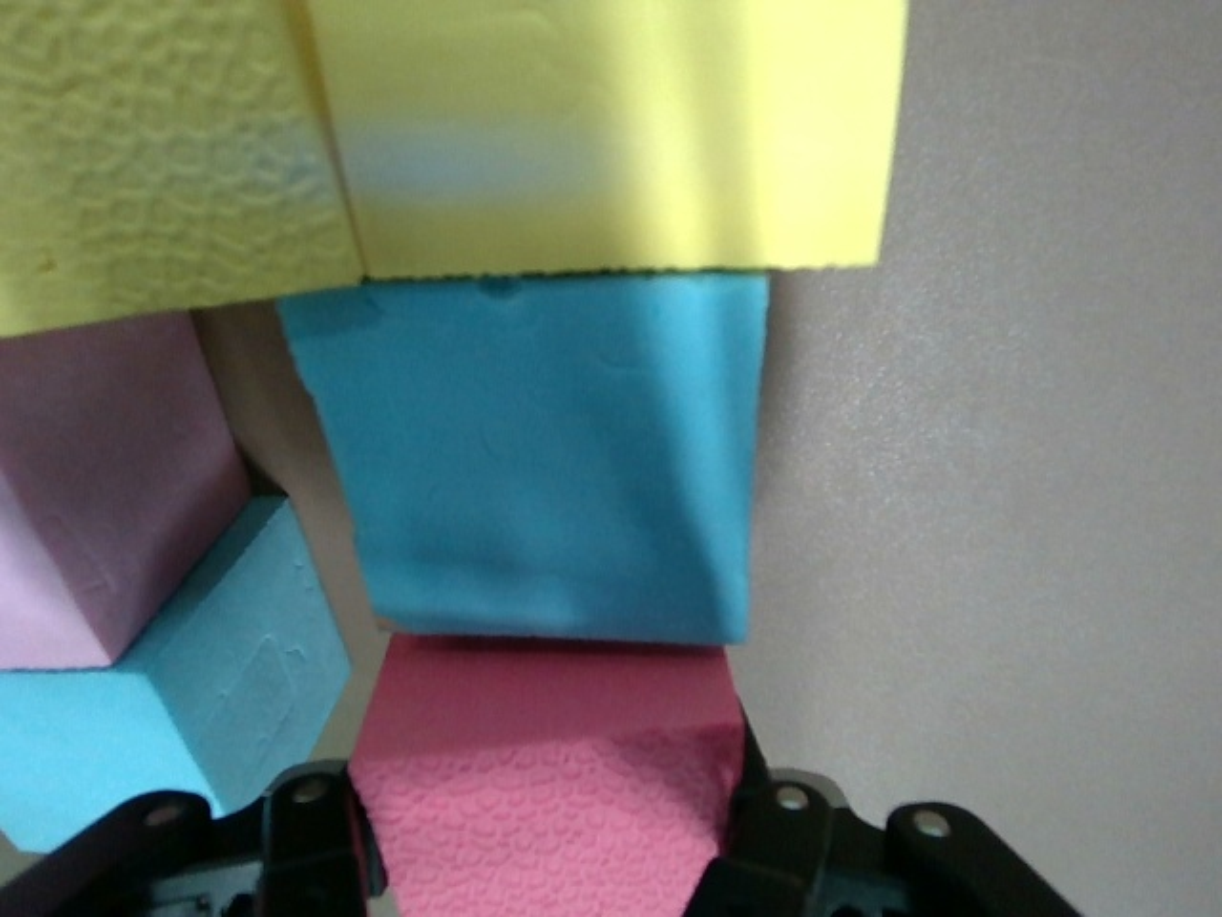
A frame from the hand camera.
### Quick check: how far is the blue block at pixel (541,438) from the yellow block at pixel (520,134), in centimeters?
Estimated: 3.8 cm.

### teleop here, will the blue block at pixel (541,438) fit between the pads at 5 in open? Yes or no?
yes

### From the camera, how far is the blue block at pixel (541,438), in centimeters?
Maybe 9.9 cm.

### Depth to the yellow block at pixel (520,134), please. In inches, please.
That's 3.0 in.

